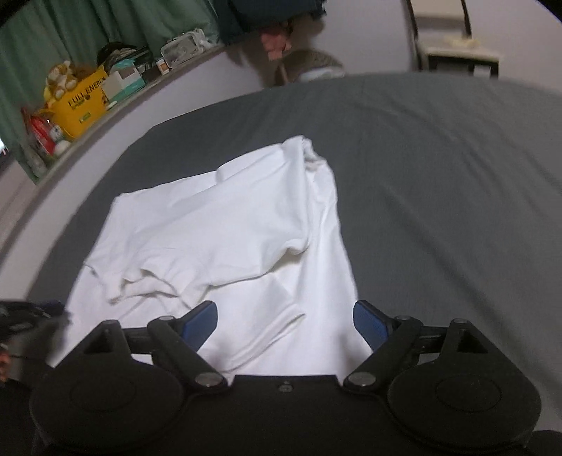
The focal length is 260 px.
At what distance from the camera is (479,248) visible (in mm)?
175

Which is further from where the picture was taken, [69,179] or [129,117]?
[129,117]

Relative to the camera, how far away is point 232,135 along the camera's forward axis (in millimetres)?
451

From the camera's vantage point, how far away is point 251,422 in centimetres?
4.3

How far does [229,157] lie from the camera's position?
1.287 feet

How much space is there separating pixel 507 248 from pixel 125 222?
482mm

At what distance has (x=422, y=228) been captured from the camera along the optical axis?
20.6 cm

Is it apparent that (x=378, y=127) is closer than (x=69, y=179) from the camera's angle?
Yes

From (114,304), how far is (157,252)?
0.304ft

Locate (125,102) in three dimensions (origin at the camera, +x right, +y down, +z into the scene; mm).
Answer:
(-538, -473, 651)

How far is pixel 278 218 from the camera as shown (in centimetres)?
24.3

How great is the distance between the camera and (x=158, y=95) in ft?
2.614

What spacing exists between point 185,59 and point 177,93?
0.367 metres

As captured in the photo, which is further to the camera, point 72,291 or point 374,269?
point 72,291

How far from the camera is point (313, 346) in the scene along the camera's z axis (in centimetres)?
17.4

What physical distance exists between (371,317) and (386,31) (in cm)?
173.8

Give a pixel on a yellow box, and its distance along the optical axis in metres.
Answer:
(84, 102), 0.758 metres

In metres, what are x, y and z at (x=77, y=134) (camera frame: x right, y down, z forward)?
(-0.910, -0.476, 0.779)
